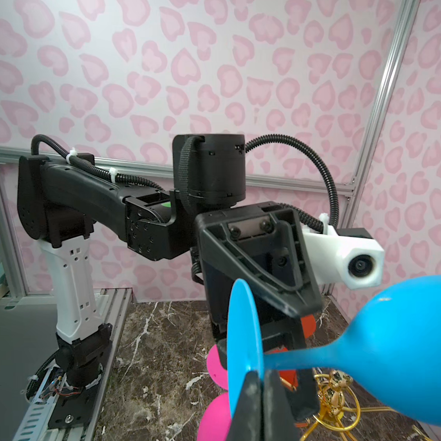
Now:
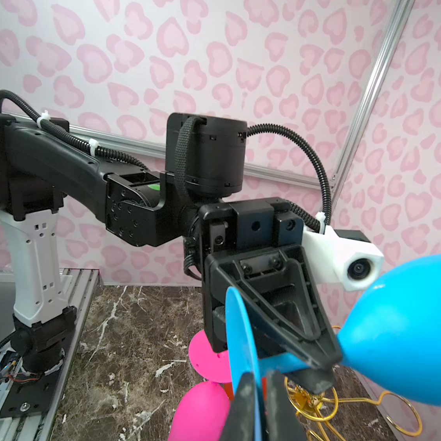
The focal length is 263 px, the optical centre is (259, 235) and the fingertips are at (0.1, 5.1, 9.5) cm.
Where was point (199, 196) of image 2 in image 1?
[206, 208]
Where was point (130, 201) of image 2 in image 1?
[146, 219]
